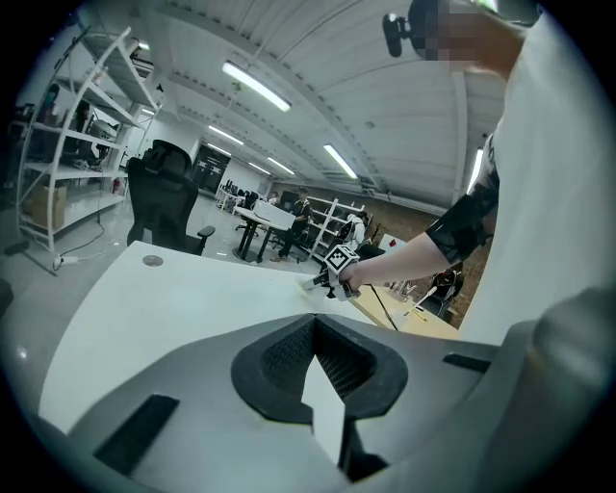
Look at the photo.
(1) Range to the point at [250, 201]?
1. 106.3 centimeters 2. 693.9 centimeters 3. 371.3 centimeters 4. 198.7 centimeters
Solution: 3. 371.3 centimeters
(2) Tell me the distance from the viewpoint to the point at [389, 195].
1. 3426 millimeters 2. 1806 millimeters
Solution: 1. 3426 millimeters
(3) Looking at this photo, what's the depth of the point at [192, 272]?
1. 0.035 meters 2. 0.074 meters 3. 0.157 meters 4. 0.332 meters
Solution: 4. 0.332 meters
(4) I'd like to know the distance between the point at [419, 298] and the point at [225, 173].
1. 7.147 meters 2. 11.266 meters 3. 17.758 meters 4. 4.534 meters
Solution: 1. 7.147 meters
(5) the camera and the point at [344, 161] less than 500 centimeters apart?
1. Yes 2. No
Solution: 1. Yes
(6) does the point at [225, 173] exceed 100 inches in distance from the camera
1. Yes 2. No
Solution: 1. Yes
